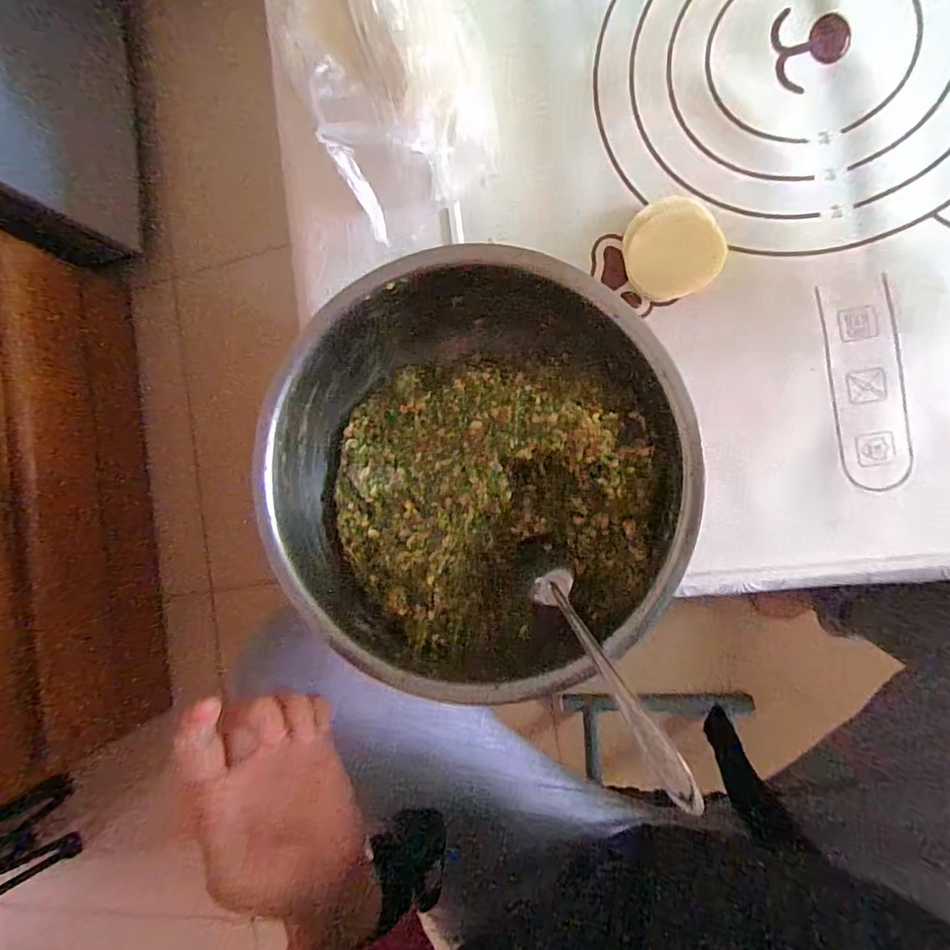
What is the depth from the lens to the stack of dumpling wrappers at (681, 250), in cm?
35.1
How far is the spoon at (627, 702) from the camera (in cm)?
28.2
